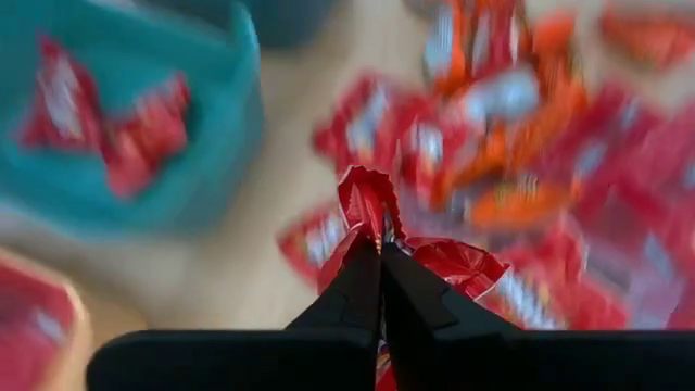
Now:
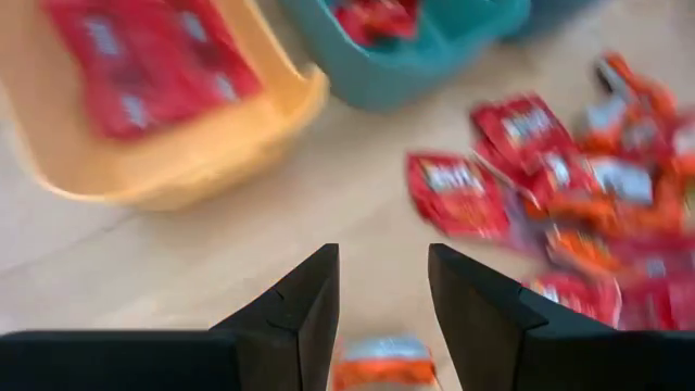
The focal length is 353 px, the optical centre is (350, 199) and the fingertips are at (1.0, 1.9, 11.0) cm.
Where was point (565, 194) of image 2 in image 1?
[449, 164]
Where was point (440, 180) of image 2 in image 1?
[316, 250]
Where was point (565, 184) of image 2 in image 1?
[440, 156]
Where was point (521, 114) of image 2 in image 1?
[360, 108]
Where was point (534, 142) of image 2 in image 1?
[388, 131]
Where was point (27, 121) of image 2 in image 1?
out of view
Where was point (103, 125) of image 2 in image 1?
out of view
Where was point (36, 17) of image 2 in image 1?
out of view
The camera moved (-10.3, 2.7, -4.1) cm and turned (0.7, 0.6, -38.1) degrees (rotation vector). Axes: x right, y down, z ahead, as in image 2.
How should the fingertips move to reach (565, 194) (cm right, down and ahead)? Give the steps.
Same point in image 1: (449, 164)
Lens distortion: small
Corrected for the turn = (449, 164) rotated by (-0.7, -0.6, 38.1) degrees = (444, 235)
Parallax in x = 444 − 565 = -121 px
Pixels from centre = 444 − 350 = 94 px
Depth = (focal length × move right − pixels from centre × move ahead) ÷ parallax = (353 × (-10.3) − 94 × (-4.1)) ÷ (-121) = (-3635.9 − (-385.4)) ÷ (-121) = -3250.5 ÷ (-121) = 26.9 cm
Right of the camera = (x − centre x) × depth ÷ focal length = (565 − 350) × 26.9 ÷ 353 = 16.4 cm
Down from the camera = (y − centre y) × depth ÷ focal length = (194 − 199) × 26.9 ÷ 353 = -0.4 cm
From the fingertips = (right, down, depth) − fingertips = (16.4, -0.4, 26.9) − (1.0, 1.9, 11.0) = (15.4, -2.3, 15.9) cm
Between the fingers? no
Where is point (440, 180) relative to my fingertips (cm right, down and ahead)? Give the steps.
Same point in image 1: (316, 250)
Lens distortion: small
Corrected for the turn = (316, 250) rotated by (-0.7, -0.6, 38.1) degrees = (287, 221)
Parallax in x = 287 − 440 = -153 px
Pixels from centre = 287 − 350 = -63 px
Depth = (focal length × move right − pixels from centre × move ahead) ÷ parallax = (353 × (-10.3) − (-63) × (-4.1)) ÷ (-153) = (-3635.9 − 258.3) ÷ (-153) = -3894.2 ÷ (-153) = 25.5 cm
Right of the camera = (x − centre x) × depth ÷ focal length = (440 − 350) × 25.5 ÷ 353 = 6.5 cm
Down from the camera = (y − centre y) × depth ÷ focal length = (180 − 199) × 25.5 ÷ 353 = -1.4 cm
From the fingertips = (right, down, depth) − fingertips = (6.5, -1.4, 25.5) − (1.0, 1.9, 11.0) = (5.5, -3.3, 14.5) cm
Between the fingers? no
